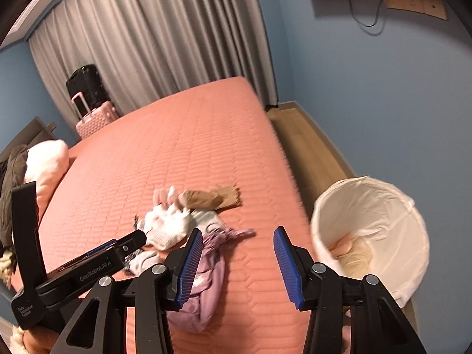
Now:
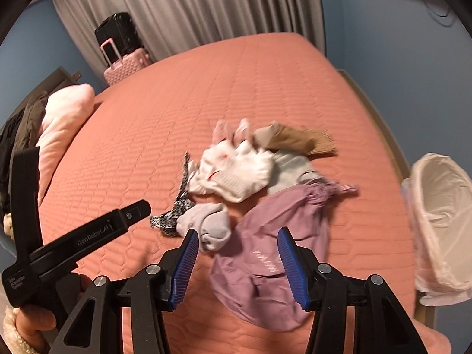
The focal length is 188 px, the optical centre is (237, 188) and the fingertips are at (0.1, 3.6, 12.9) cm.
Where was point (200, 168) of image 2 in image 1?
[144, 227]
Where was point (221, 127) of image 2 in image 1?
[158, 194]
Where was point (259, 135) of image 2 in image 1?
[180, 199]
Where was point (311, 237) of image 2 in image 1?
[208, 270]
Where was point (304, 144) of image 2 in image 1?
[210, 203]
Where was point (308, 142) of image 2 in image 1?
[213, 200]
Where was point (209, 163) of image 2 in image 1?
[149, 223]
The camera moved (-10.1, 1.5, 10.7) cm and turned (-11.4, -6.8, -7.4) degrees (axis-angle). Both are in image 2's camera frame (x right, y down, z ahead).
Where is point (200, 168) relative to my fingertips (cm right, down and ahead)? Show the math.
Same point in image 1: (144, 227)
Lens distortion: too large to triangulate
Depth by eye ~ 28.2 cm
Right of the camera ~ -5.7 cm
Down from the camera ~ -3.0 cm
Offset = (right, down, depth) - fingertips = (-5.7, -3.0, 28.2) - (0.1, 3.6, 12.9) = (-5.8, -6.6, 15.3) cm
Between the fingers? no
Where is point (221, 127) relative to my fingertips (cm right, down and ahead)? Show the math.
Same point in image 1: (158, 194)
Lens distortion: too large to triangulate
Depth by eye ~ 30.0 cm
Right of the camera ~ -2.6 cm
Down from the camera ~ -10.1 cm
Offset = (right, down, depth) - fingertips = (-2.6, -10.1, 30.0) - (0.1, 3.6, 12.9) = (-2.7, -13.7, 17.1) cm
Between the fingers? no
